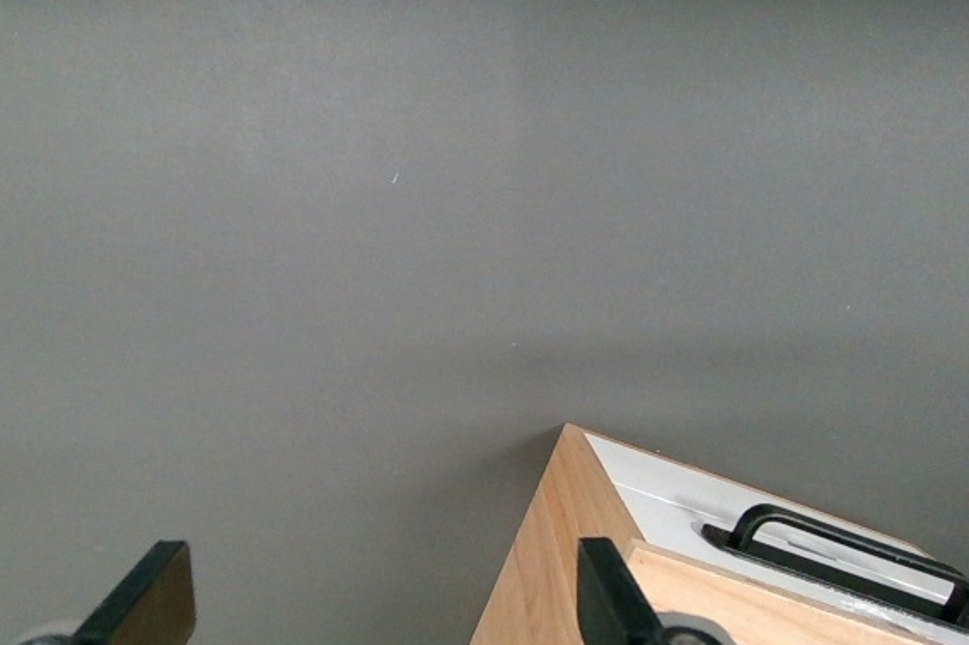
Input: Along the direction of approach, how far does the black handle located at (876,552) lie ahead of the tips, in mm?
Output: 267
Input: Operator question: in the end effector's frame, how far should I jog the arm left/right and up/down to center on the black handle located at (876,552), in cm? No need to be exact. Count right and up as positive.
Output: 31, -11
